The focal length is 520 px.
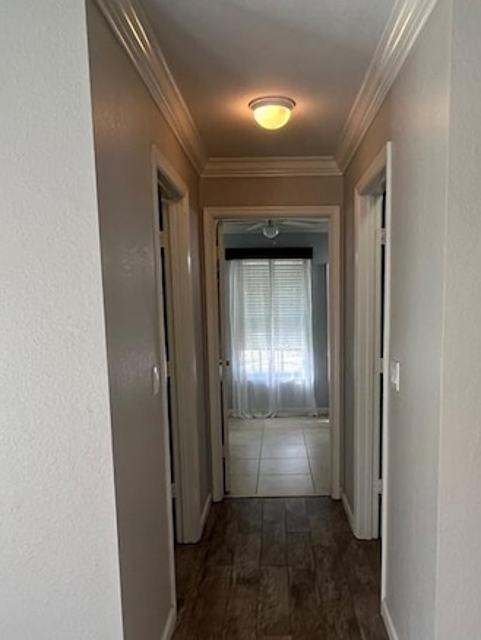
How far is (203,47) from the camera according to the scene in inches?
81.7

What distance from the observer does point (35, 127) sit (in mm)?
1537

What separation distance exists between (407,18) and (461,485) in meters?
1.49

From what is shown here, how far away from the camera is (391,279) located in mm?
2178

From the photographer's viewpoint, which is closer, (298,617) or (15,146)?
(15,146)

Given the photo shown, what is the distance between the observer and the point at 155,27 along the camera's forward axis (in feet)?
6.35

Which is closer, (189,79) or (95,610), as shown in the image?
(95,610)

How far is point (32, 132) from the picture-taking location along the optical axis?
5.05 ft

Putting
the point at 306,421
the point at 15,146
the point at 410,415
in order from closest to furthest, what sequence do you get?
the point at 15,146
the point at 410,415
the point at 306,421

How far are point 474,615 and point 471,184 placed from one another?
4.24ft

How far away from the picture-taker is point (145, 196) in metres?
2.09

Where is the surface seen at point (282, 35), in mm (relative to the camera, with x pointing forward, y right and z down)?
(1972, 165, -1014)

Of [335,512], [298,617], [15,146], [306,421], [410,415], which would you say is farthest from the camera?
[306,421]

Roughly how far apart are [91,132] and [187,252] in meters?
1.58

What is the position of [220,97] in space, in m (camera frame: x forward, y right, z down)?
(2.53, -0.08, -1.02)

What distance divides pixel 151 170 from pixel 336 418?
2253 millimetres

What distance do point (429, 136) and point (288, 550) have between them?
7.77ft

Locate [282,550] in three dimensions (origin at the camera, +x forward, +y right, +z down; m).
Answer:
(2.95, 0.26, 1.38)

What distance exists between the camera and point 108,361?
157cm

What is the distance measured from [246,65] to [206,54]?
0.55 feet

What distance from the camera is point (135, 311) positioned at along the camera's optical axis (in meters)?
1.88

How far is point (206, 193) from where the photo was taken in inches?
145

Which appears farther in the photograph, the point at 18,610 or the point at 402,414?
the point at 402,414
